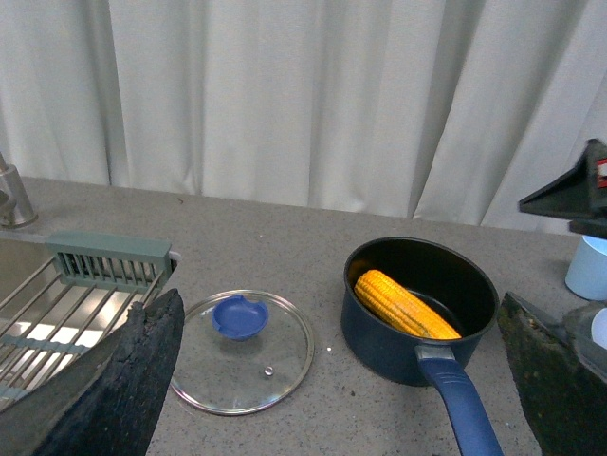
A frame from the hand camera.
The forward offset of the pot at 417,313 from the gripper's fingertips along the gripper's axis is 9.6 in.
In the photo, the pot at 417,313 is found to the right of the gripper.
